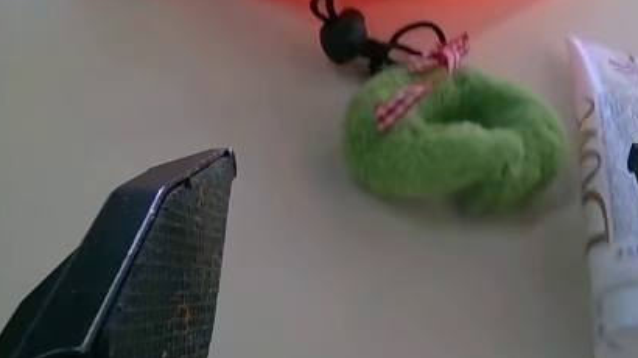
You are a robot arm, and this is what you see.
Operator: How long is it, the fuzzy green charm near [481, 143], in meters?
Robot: Approximately 0.069 metres.
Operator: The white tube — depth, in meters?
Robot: Approximately 0.215 metres.
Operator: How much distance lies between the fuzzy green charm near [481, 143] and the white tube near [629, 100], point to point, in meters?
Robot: Approximately 0.074 metres.
